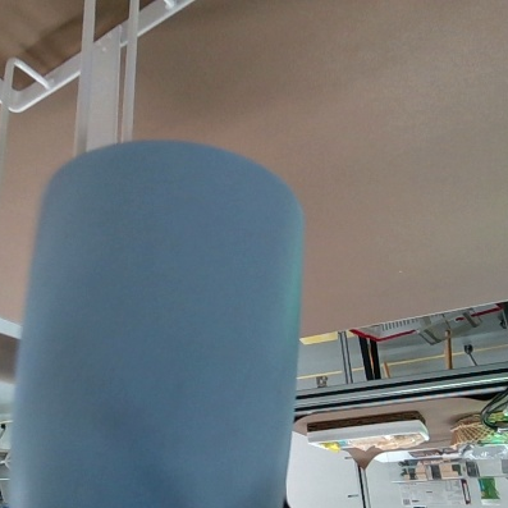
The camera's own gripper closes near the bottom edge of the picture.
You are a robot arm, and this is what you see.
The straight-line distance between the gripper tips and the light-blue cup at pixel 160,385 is 3.5 inches.
